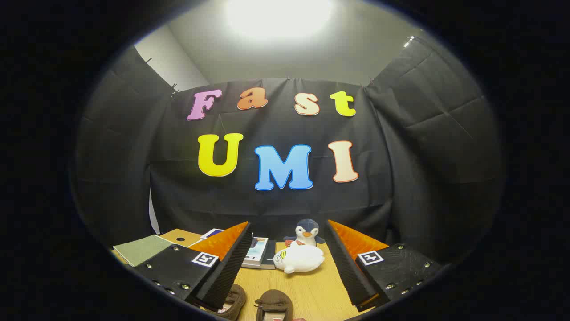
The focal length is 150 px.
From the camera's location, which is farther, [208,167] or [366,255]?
[208,167]

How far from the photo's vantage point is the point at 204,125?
3.005 feet

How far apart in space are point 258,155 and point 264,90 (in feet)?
2.026

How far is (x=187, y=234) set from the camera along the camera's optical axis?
26.23 inches

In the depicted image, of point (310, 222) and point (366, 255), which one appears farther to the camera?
point (310, 222)

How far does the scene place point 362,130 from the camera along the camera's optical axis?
0.926m

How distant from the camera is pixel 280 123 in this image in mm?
958

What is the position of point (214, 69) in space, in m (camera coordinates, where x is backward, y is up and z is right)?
(-1.836, 2.016, -1.355)

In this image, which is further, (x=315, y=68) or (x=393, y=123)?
(x=315, y=68)

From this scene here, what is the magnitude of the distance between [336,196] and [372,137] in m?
0.533

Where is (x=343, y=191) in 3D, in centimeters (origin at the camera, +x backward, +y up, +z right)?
(-84.2, -18.2, 33.2)

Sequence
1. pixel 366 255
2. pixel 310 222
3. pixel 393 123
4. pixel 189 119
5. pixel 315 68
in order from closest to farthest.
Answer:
1. pixel 366 255
2. pixel 310 222
3. pixel 393 123
4. pixel 189 119
5. pixel 315 68

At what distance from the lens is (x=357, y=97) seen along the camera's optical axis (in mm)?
1007

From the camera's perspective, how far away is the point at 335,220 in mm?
801

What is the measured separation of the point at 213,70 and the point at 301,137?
2.483m

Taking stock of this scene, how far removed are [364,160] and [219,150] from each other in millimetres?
961

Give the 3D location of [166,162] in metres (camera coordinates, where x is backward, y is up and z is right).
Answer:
(-0.821, 0.027, -0.925)

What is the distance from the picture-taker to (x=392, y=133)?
78.3 centimetres

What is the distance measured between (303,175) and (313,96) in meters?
0.728

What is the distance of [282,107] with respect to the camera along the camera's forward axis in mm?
990

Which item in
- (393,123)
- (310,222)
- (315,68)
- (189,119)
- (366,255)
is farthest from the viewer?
(315,68)

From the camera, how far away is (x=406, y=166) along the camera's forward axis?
0.657 meters

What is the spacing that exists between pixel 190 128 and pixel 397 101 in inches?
59.67
